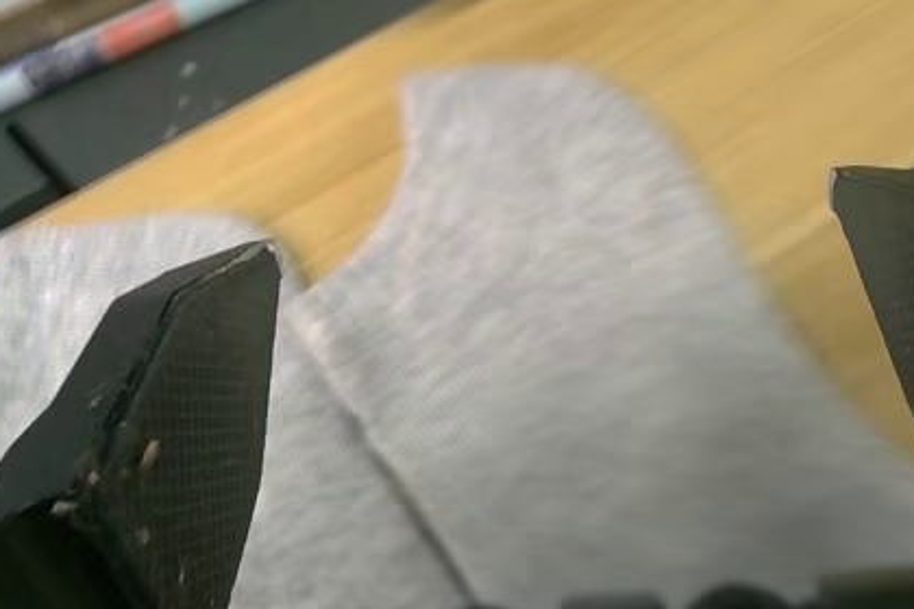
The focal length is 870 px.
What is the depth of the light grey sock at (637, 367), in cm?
17.2
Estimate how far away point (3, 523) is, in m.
0.060
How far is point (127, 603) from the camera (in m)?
0.067
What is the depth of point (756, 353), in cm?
16.7
